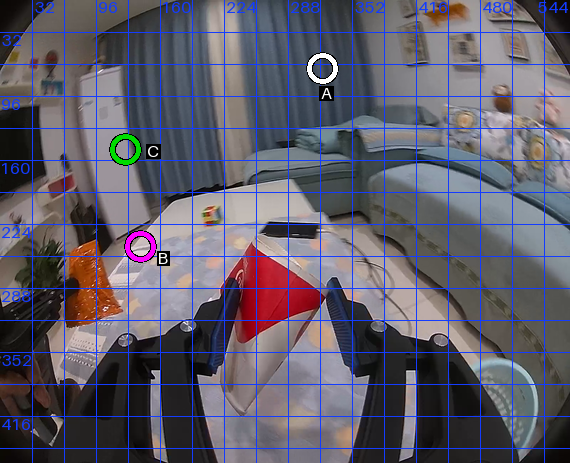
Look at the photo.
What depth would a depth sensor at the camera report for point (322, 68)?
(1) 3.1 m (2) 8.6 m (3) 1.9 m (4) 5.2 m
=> 3
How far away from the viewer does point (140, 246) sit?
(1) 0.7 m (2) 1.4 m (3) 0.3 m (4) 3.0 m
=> 1
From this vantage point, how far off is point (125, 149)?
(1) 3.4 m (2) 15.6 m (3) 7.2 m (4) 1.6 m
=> 4
